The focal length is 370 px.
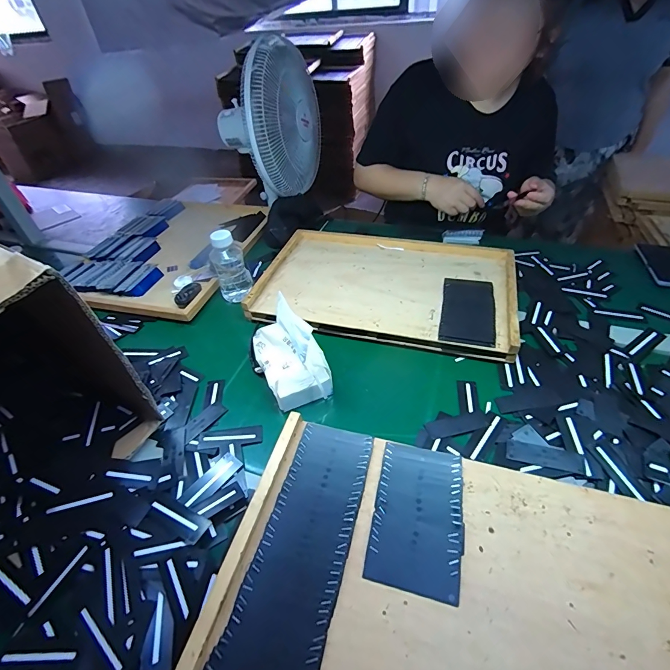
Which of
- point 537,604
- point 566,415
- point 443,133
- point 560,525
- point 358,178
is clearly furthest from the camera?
point 358,178

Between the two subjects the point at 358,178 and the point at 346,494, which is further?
the point at 358,178

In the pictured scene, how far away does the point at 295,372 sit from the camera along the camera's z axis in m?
0.55

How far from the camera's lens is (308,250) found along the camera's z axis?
875 millimetres

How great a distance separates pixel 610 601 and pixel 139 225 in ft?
3.91

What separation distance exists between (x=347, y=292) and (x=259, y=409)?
296mm

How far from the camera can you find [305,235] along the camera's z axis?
0.92 metres

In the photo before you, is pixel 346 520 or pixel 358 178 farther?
pixel 358 178

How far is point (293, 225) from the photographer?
953 mm

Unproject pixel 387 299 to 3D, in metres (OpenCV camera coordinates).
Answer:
(0.102, -0.070, 0.723)

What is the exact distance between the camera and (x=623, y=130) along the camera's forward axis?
4.098 feet

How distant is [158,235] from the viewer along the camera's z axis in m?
1.03

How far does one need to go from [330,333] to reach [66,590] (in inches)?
19.50

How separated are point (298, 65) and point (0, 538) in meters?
1.17

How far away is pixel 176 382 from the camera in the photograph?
0.63 metres

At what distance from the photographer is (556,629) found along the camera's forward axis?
33.0 cm

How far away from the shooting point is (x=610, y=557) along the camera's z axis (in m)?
0.37

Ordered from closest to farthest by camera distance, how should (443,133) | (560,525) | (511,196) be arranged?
(560,525) → (511,196) → (443,133)

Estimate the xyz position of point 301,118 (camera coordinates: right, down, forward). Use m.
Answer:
(-0.095, -0.616, 1.050)

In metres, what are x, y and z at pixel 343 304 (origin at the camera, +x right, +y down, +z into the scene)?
(0.017, -0.059, 0.718)

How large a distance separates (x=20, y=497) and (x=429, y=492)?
0.51 meters

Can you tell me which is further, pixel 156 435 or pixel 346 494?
pixel 156 435

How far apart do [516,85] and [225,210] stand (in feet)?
2.68
